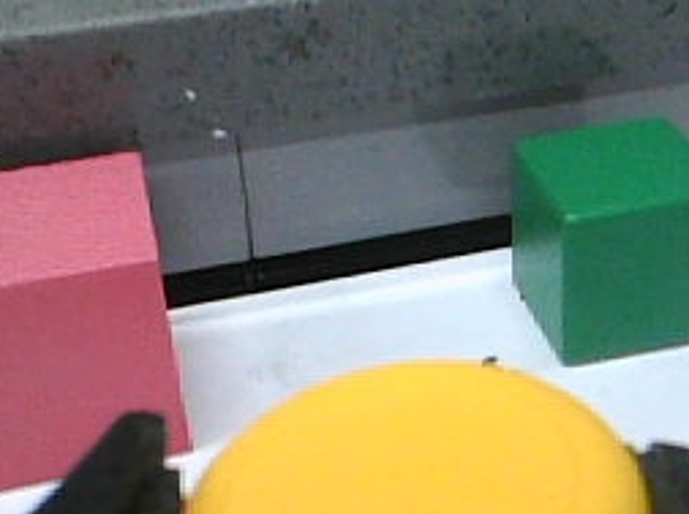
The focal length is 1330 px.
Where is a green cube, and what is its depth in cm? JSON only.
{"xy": [625, 213], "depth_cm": 34.8}
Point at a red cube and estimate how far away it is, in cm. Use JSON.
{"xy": [31, 308], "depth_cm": 30.9}
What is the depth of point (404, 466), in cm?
10.5
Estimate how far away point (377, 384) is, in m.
0.114
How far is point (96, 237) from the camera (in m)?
0.321
